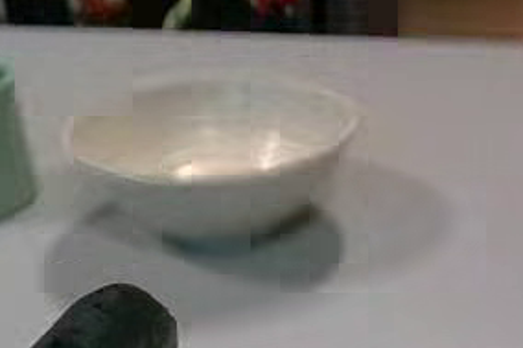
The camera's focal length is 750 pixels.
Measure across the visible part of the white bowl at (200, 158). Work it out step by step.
Real span: about 12.2 cm
Opposite edges: (84, 165), (342, 151)
Span in the image = sqrt((342 - 84)^2 + (165 - 151)^2) = 258 px
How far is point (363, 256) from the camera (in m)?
0.400
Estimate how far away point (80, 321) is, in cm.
8.4
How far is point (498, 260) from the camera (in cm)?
39.5
